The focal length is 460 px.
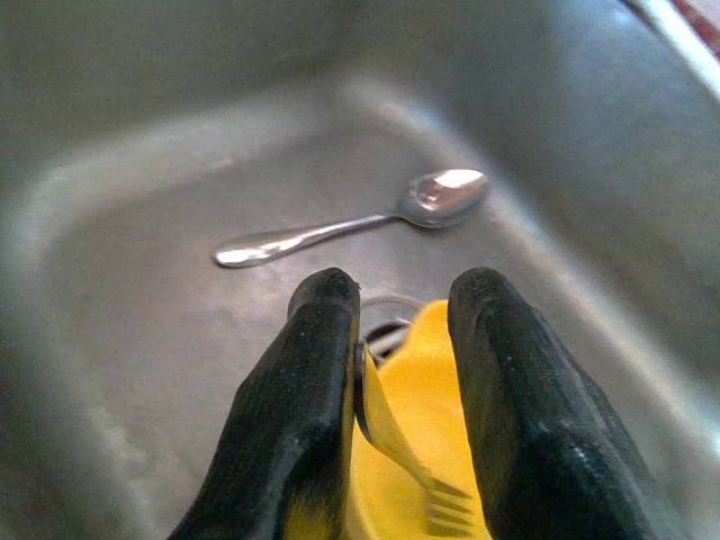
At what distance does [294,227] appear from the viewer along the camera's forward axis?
28.4 cm

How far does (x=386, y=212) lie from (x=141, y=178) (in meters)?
0.156

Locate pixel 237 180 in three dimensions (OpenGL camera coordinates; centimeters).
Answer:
(-7.6, 5.4, -28.9)

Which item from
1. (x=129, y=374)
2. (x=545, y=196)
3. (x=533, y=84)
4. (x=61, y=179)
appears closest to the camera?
(x=129, y=374)

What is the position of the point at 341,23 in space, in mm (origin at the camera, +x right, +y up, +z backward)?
(-10, 163, -301)

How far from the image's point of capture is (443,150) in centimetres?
33.5

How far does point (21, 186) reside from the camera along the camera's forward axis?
0.232m

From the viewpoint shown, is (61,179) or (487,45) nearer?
(61,179)

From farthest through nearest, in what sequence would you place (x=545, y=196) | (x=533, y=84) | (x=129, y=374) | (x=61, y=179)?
(x=545, y=196) > (x=533, y=84) > (x=61, y=179) > (x=129, y=374)

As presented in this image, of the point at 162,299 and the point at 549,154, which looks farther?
the point at 549,154

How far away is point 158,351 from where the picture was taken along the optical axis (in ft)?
0.751

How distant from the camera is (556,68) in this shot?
261 millimetres

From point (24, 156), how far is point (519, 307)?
0.253 meters

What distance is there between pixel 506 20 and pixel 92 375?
302 millimetres

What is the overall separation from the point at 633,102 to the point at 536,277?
0.127m

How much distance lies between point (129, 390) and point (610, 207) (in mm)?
291

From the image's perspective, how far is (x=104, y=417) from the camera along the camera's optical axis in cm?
20.9

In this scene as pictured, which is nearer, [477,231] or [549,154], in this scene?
[549,154]

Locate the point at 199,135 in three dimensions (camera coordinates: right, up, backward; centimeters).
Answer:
(-10.1, 8.3, -28.8)

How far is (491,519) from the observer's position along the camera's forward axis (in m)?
0.066

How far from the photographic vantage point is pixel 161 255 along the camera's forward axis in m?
0.253

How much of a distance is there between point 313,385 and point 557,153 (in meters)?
0.275

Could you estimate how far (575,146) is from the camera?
27.5 centimetres
